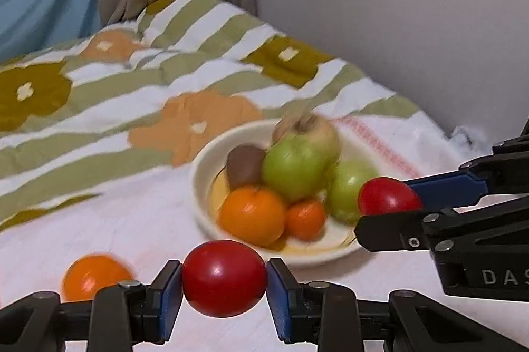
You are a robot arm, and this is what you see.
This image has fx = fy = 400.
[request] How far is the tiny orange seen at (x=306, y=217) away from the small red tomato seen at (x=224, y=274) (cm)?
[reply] 21.9 centimetres
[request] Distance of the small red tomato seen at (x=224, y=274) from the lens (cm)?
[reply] 13.8 centimetres
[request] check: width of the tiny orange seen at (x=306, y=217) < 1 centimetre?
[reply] no
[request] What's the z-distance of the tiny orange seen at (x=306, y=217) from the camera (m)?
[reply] 0.345 metres
